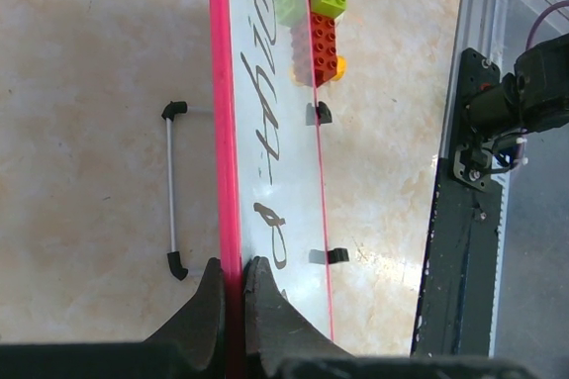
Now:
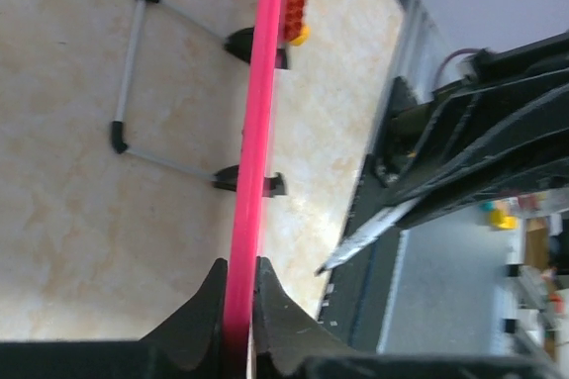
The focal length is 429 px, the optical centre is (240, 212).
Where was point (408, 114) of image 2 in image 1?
[484, 97]
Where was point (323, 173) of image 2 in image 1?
[392, 203]
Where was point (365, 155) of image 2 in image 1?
[438, 161]
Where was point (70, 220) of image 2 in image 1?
hidden
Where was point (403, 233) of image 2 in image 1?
[499, 229]
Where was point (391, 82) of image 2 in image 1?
[457, 60]
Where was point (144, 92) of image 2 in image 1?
[190, 208]
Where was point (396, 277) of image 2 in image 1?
[497, 282]
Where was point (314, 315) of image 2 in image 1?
[406, 354]
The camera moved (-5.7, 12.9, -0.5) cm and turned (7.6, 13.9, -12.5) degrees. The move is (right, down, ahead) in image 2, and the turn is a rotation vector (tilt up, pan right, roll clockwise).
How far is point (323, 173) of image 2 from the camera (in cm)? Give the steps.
Match in image 1: (392, 203)
Lens distortion: small
Corrected for the turn = (392, 203) rotated by (-7.6, -13.9, 12.5) degrees = (276, 280)
Shift in y = 280 - 173 = 107 px
Pixels from centre = 280 - 212 = 68 px
Depth = (focal length · move down - pixels from centre · move ahead) / shift = (429 · 12.9 - 68 · (-0.5)) / 107 = (5534.1 - (-34)) / 107 = 5568.1 / 107 = 52.0 cm
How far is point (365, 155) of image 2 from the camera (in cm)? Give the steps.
Match in image 1: (438, 161)
Lens distortion: small
Corrected for the turn = (438, 161) rotated by (-7.6, -13.9, 12.5) degrees = (323, 249)
Shift in y = 249 - 155 = 94 px
Pixels from centre = 249 - 212 = 37 px
Depth = (focal length · move down - pixels from centre · move ahead) / shift = (429 · 12.9 - 37 · (-0.5)) / 94 = (5534.1 - (-18.5)) / 94 = 5552.6 / 94 = 59.1 cm
